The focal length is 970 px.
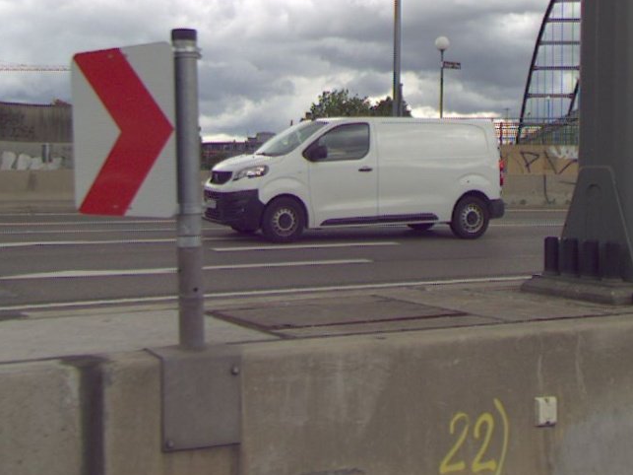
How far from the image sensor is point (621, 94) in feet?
14.8

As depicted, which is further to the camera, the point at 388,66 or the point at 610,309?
the point at 388,66

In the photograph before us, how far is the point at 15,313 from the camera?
8.08 meters

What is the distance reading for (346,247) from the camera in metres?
13.1

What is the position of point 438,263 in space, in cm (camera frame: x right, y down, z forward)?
(149, 29, 1192)

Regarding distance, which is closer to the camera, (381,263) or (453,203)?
(381,263)

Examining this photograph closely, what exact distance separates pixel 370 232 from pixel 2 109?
27.3 m

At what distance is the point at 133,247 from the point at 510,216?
6.58 meters

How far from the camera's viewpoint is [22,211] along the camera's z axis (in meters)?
17.8

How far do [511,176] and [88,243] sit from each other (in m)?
7.07

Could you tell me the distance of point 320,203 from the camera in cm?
1476

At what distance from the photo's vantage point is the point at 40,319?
313 inches

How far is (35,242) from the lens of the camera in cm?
1291

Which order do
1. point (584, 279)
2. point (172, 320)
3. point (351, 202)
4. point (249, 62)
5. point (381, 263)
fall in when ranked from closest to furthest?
point (249, 62)
point (584, 279)
point (172, 320)
point (381, 263)
point (351, 202)

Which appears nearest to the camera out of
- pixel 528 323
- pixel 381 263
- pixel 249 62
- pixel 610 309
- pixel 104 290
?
pixel 249 62

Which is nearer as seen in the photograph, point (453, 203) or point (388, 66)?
point (453, 203)

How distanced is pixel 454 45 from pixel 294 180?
18.9 meters

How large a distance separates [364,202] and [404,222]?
2.37 meters

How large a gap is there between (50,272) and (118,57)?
7.83 metres

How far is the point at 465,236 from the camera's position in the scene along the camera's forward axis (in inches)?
589

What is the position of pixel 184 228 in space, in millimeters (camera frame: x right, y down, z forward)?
(-395, -28, 2904)

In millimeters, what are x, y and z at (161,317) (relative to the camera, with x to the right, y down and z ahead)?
(-1290, 632, 8123)

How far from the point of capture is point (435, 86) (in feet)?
105
